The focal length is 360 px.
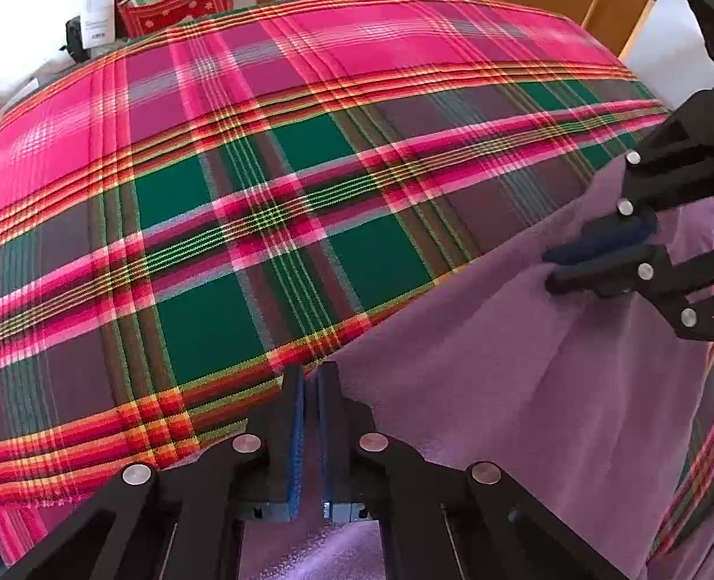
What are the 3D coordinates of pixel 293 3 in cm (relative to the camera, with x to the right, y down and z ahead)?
(-4.9, -26.1, 24.5)

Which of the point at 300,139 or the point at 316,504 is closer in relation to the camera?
the point at 316,504

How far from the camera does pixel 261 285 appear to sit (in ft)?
0.468

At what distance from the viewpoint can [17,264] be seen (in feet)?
0.417

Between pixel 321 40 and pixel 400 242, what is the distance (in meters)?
0.181

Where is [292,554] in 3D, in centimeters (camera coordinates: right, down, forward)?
(-2.0, 9.5, 10.1)

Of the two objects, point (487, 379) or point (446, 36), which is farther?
point (446, 36)

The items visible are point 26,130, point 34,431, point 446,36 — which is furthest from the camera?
point 446,36

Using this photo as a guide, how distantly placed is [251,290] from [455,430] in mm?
98

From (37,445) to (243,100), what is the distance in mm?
216

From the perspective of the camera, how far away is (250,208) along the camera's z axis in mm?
156

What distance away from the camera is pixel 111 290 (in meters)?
0.132

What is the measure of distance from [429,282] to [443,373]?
40 millimetres

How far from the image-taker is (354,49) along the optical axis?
0.713 ft

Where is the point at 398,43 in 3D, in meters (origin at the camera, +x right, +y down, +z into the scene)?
(0.038, -0.189, 0.228)

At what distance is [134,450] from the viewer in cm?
10.9

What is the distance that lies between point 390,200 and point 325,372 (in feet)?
0.300

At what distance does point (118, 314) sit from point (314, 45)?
0.724ft

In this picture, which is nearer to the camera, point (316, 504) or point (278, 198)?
point (316, 504)

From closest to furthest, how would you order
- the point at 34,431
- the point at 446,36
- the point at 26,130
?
1. the point at 34,431
2. the point at 26,130
3. the point at 446,36

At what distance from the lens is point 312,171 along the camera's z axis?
0.551ft

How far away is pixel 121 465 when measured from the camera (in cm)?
10.6

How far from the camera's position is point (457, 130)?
0.637 ft
